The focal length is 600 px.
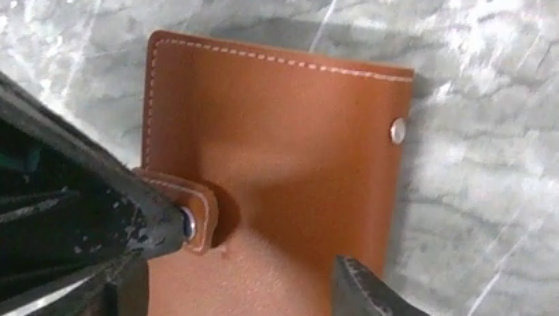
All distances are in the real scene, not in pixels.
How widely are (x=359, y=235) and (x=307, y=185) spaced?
0.062ft

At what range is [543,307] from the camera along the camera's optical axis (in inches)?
5.87

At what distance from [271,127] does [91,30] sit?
0.086 meters

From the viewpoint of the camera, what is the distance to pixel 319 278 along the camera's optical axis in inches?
6.23

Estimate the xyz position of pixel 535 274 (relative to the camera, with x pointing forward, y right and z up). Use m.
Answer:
(0.149, 0.064, -0.029)

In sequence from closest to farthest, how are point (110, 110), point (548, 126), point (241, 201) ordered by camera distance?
point (548, 126)
point (241, 201)
point (110, 110)

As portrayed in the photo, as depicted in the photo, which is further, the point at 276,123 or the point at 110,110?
the point at 110,110

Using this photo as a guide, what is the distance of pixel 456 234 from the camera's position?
157 millimetres

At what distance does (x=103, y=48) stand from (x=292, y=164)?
88 mm

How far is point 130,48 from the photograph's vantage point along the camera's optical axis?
19.9 centimetres

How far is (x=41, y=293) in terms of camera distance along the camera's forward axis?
0.144 m

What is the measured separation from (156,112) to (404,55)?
0.238 feet

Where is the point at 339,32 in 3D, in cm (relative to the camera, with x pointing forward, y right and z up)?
(16.5, 1.6, 3.4)

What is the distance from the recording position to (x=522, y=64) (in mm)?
145

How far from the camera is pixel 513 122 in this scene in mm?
148

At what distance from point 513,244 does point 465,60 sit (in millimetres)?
48

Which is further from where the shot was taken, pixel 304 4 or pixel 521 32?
pixel 304 4

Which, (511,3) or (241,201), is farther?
(241,201)

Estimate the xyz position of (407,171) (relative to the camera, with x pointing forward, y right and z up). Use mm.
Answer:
(161, 34, -4)

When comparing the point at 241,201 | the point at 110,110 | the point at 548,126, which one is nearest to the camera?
the point at 548,126

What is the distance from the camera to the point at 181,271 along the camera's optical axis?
178 millimetres

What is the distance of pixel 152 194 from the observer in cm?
15.6

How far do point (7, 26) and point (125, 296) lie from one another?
145 millimetres
